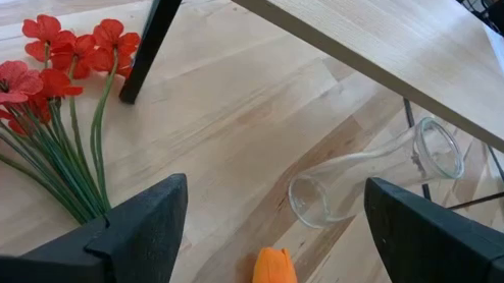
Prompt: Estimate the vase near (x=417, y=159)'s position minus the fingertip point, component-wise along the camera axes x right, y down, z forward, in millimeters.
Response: 115, -2, 138

